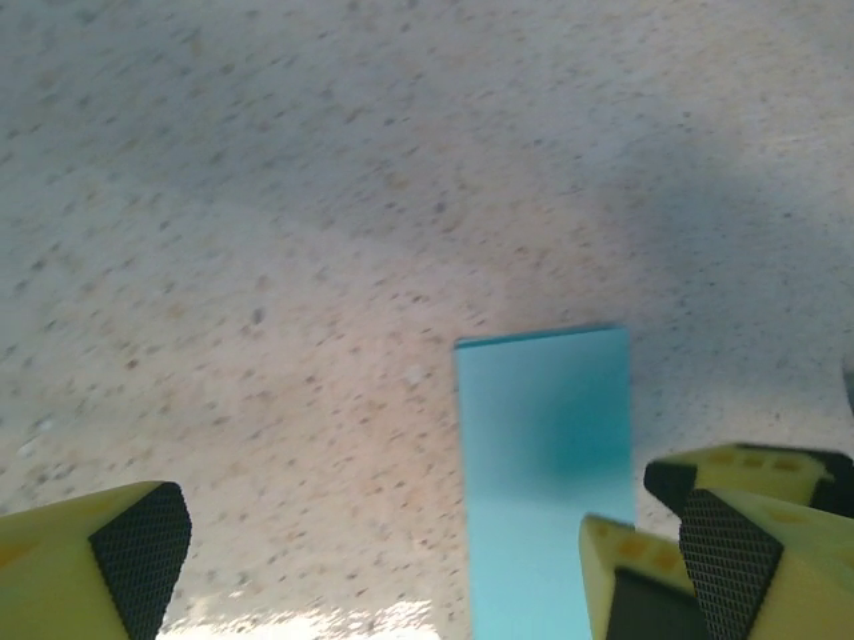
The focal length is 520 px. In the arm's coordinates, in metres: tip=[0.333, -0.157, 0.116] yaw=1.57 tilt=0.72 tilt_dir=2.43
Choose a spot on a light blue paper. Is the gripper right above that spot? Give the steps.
Light blue paper: pixel (543, 396)
Where the gripper would land: (290, 429)
Gap right in the picture ≈ 0.114 m
Gap up in the picture ≈ 0.007 m
Picture right, in the arm's axes = (cos(yaw), sin(yaw)) = (cos(1.57), sin(1.57)) = (0.001, 1.000)
Picture up, in the arm's axes = (-sin(yaw), cos(yaw)) = (-1.000, 0.001)
Move = gap right · picture right + gap up · picture up = 0.114 · (0.001, 1.000) + 0.007 · (-1.000, 0.001) = (-0.007, 0.114) m
Target = tip + move = (0.333, -0.157) + (-0.007, 0.114) = (0.326, -0.043) m
Distance to move = √((-0.007)² + 0.114²) = 0.114 m
Lined up (within 0.02 m)? 0.114 ≥ 0.02, so no
